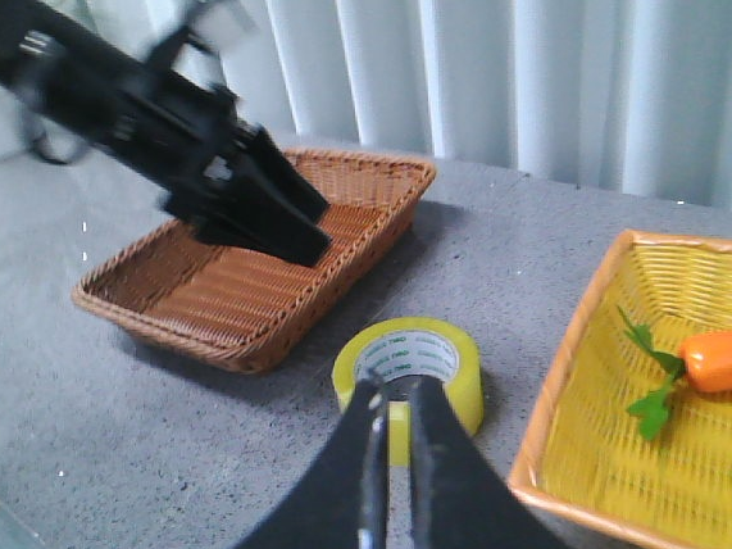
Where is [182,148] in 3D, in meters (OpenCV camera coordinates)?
(-0.101, -0.070, 0.351)

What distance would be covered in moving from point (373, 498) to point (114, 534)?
44.2 centimetres

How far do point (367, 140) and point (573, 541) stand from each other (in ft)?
2.236

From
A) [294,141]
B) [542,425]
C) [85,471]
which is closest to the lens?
[542,425]

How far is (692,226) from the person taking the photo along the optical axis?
628mm

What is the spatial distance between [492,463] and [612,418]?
88 mm

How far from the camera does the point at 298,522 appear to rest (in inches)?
2.85

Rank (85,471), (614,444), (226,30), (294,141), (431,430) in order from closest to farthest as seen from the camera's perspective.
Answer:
(431,430) < (226,30) < (614,444) < (85,471) < (294,141)

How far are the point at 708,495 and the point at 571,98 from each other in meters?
0.485

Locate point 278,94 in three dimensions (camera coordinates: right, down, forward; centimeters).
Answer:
(-14.1, -29.2, 101.3)

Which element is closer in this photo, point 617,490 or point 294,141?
point 617,490

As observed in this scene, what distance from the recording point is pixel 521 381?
499mm

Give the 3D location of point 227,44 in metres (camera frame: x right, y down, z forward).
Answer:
(-0.077, -0.128, 0.348)

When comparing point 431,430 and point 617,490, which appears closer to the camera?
point 431,430

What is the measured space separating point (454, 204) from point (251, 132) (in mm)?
384

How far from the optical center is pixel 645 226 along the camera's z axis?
25.27 inches

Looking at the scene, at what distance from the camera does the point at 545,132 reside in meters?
0.762

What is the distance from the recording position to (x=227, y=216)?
0.351 m

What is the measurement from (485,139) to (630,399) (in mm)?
467

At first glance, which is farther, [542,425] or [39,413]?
[39,413]

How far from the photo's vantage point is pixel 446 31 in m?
0.773

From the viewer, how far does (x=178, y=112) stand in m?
0.353

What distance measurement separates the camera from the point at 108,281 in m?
0.633
